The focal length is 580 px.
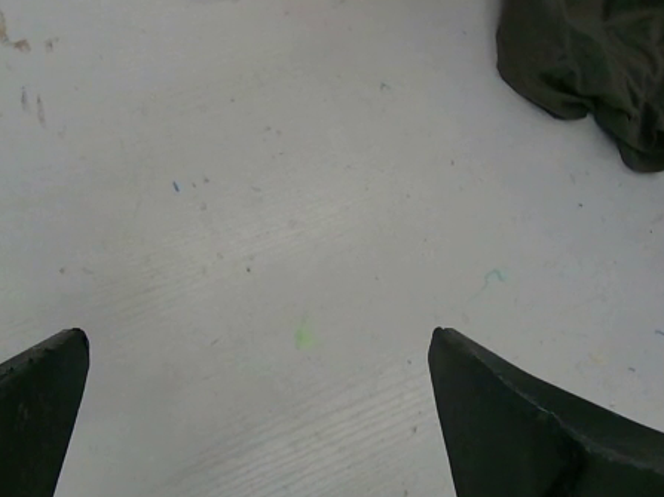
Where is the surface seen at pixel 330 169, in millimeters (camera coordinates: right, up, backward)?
(-1, 50, -368)

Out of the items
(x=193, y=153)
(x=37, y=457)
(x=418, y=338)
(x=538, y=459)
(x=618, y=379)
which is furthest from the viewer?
(x=618, y=379)

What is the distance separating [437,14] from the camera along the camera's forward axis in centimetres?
42.3

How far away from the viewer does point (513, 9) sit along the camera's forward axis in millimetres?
427

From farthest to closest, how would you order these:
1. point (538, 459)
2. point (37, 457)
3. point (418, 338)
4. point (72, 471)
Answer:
point (418, 338), point (72, 471), point (37, 457), point (538, 459)

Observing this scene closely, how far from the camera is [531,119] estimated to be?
0.435 metres

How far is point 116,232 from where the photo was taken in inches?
12.34

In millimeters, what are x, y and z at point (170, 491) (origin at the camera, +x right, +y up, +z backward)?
(-85, -128, -299)

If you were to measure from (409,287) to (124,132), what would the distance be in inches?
7.76

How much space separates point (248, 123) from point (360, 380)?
0.558 ft

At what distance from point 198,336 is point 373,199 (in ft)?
0.461

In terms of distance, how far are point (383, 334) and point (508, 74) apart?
21.6 cm

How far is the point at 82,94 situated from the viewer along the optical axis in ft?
1.052

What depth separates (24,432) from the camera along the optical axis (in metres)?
0.106

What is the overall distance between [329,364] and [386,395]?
4.1cm

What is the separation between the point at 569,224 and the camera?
42.9 cm

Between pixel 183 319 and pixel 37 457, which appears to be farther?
pixel 183 319

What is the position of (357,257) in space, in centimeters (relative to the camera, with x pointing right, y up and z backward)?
(1.5, -0.5, -36.3)

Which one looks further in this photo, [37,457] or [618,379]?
[618,379]

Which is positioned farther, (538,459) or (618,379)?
(618,379)

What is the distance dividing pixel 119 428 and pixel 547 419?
0.260 metres

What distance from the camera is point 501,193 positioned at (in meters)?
0.412

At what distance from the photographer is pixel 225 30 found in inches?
14.18
